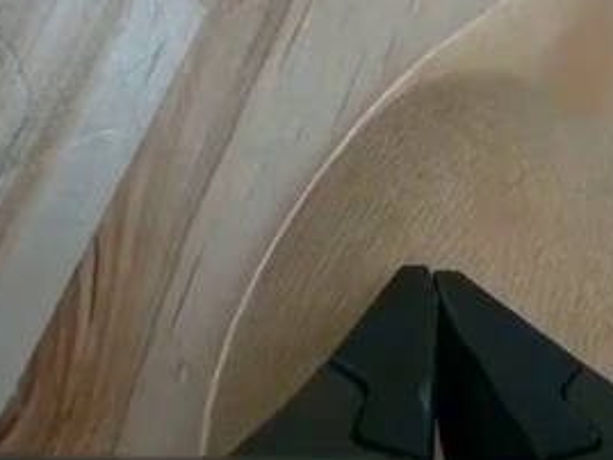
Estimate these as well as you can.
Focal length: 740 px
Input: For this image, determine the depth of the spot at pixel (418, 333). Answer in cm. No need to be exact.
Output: About 8 cm
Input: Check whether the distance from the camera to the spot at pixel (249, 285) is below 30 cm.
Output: Yes
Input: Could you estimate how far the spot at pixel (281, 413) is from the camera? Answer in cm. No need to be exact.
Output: About 6 cm
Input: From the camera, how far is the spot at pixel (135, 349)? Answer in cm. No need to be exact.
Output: About 10 cm
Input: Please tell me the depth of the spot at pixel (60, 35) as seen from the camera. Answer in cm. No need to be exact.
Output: About 10 cm
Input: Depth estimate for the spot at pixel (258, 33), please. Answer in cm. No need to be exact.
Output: About 11 cm
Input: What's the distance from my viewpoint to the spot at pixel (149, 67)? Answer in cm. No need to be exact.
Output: About 10 cm
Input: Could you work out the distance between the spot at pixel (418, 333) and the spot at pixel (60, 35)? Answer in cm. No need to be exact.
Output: About 6 cm
